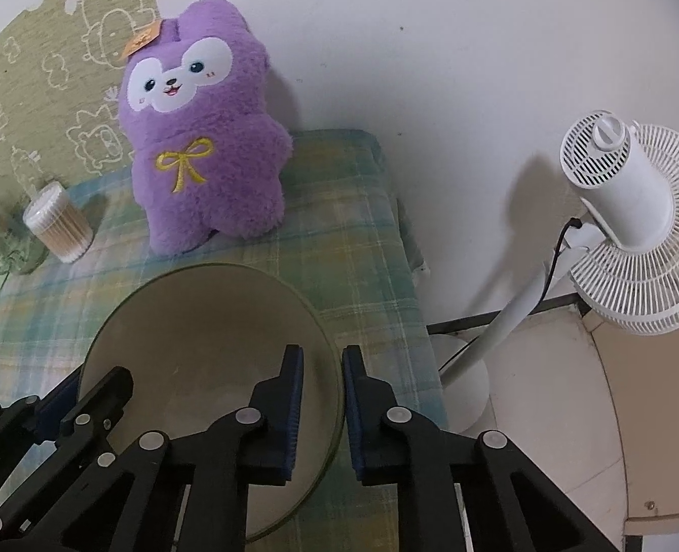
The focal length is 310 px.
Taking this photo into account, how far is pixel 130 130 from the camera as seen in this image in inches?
7.22

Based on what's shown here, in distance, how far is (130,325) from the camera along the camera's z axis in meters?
0.13

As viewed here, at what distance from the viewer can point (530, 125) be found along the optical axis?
33.5 cm

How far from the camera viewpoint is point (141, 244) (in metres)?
0.24

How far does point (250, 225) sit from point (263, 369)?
0.381ft

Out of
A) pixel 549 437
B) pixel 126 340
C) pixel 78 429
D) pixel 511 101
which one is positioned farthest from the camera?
pixel 549 437

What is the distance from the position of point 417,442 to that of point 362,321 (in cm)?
12.6

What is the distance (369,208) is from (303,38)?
7.17 inches

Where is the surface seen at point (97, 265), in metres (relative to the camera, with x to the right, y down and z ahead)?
(-0.234, -0.010, 0.236)

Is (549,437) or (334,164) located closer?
(334,164)

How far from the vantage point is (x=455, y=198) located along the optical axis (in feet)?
1.45

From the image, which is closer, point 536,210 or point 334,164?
point 334,164

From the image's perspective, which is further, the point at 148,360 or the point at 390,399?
the point at 148,360

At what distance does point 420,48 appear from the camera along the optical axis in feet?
0.83

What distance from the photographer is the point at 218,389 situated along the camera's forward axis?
0.15m

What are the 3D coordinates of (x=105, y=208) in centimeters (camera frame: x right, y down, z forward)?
(-27.0, -7.9, 28.2)

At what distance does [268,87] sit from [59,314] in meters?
0.31

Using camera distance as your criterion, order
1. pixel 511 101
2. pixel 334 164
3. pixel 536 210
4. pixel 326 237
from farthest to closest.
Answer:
1. pixel 536 210
2. pixel 511 101
3. pixel 334 164
4. pixel 326 237

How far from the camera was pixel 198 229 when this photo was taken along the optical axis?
21.8 centimetres

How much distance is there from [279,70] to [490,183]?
13.29 inches

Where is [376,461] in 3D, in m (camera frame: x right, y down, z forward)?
(0.010, 0.045, 0.066)

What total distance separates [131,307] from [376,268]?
0.15 meters

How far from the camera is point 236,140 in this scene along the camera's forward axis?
0.19m
